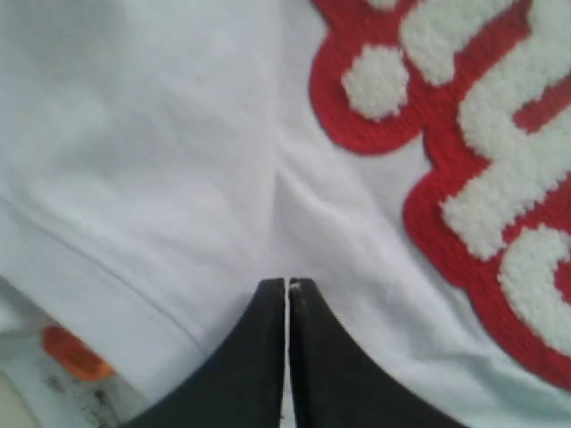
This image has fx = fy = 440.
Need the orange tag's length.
0.026 m
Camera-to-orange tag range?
0.150 m
